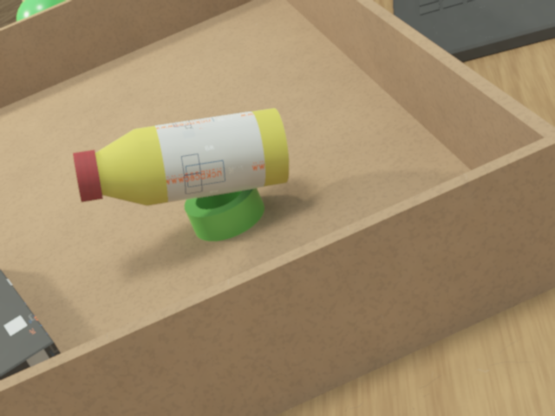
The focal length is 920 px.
### Is the bottle at (187,159) more distant from the camera than 20cm?
Yes.

### Is point (62,74) more distant from the camera than 180cm?
No.

### Is point (374,208) more distant from the camera than 23cm?
Yes.

